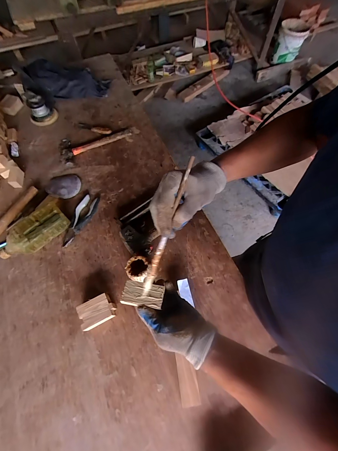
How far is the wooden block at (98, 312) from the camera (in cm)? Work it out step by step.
Opposite edges: (80, 325), (115, 306)
Real size across the line of sight ≈ 10.9 cm
Size in the image = sqrt((115 - 80)^2 + (325 - 306)^2) = 40 px
Focal length ≈ 210 px
Distance from the camera = focal length * real size / size in the image = 210 * 10.9 / 40 = 57.2 cm
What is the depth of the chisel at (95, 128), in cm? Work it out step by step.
Opposite edges: (78, 126), (112, 131)
Real size across the line of sight ≈ 14.6 cm
Size in the image = sqrt((112 - 78)^2 + (131 - 126)^2) = 34 px
Distance from the camera = focal length * real size / size in the image = 210 * 14.6 / 34 = 90.2 cm
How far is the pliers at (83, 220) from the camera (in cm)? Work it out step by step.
Opposite edges: (98, 195), (63, 247)
Real size across the line of sight ≈ 21.2 cm
Size in the image = sqrt((98 - 63)^2 + (247 - 195)^2) = 63 px
Distance from the camera = focal length * real size / size in the image = 210 * 21.2 / 63 = 70.7 cm
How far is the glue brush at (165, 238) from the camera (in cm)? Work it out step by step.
Opposite edges: (193, 156), (144, 296)
Real size across the line of sight ≈ 26.2 cm
Size in the image = sqrt((193 - 144)^2 + (296 - 156)^2) = 148 px
Distance from the camera = focal length * real size / size in the image = 210 * 26.2 / 148 = 37.2 cm
